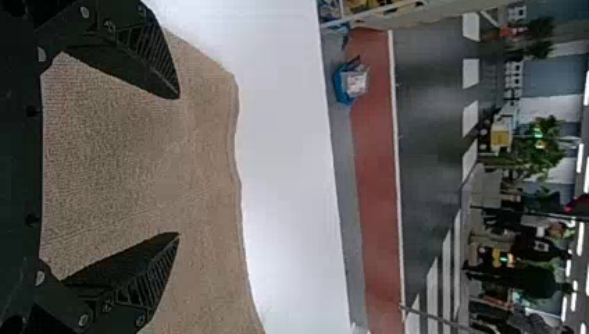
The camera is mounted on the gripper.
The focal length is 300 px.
is the spot at (310,98) further away than 1 m from cam Answer: No
Between the spot at (531,230) and the towel at (139,160), which is nearer the lens? Answer: The towel at (139,160)
Estimate how far the towel at (139,160) lies from the spot at (546,206) in the physical scene. Answer in m. Answer: 7.52 m
Is the spot at (534,270) or the spot at (560,312) the nearer one? Answer: The spot at (534,270)
What's the depth of the spot at (425,252) in this frame, in m? Answer: 3.94 m
Tell me which of the spot at (546,206) and the spot at (192,144) sits nearer to the lens. Answer: The spot at (192,144)
how far apart the spot at (192,144) and the spot at (425,252)
Answer in m. Answer: 4.27 m
